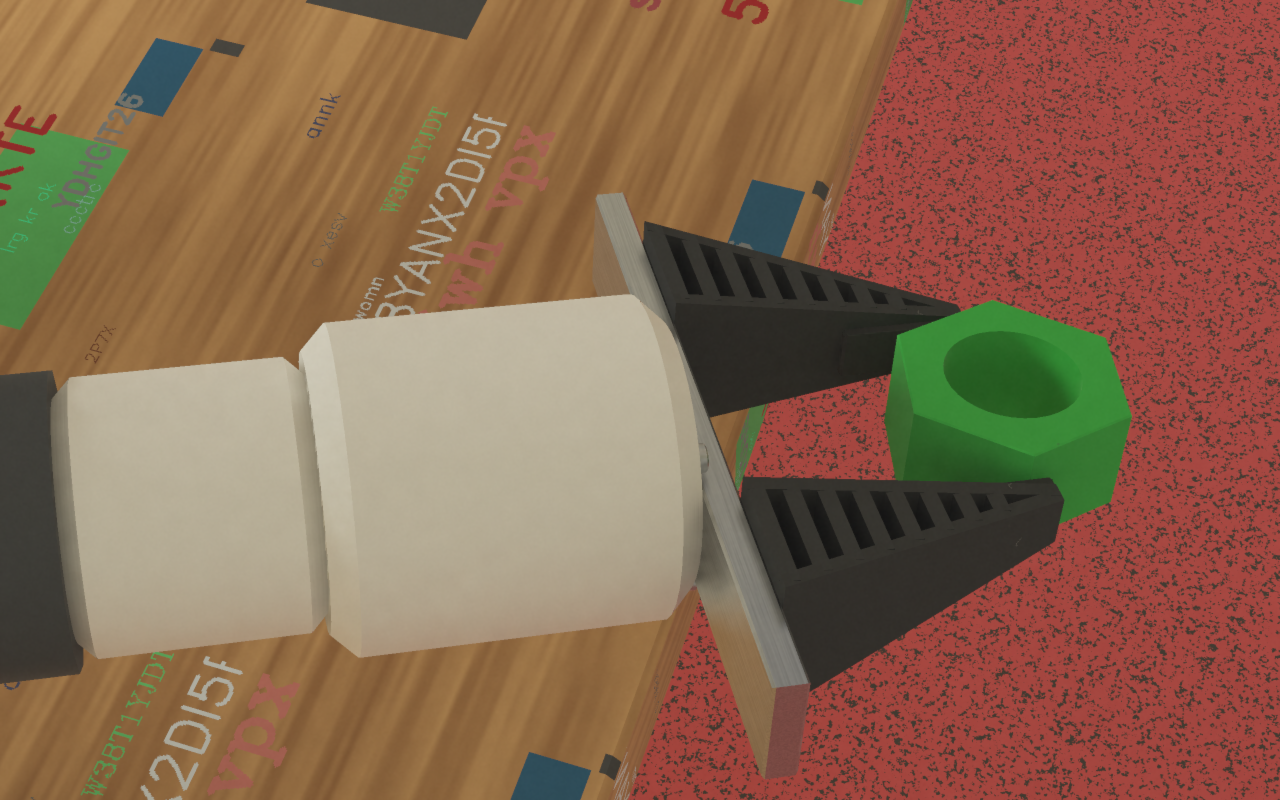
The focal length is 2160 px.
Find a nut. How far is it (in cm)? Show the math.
Location: (1014, 383)
Opposite edges: (891, 375), (1126, 438)
Span in pixels = sqrt((1126 - 891)^2 + (438 - 375)^2) = 243 px
Actual span ≈ 4.3 cm
Depth = focal length * actual span / span in pixels = 2160 * 4.3 / 243 = 38.2 cm
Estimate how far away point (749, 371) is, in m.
0.402
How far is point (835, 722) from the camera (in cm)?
118.1
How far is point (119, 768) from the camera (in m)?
0.475
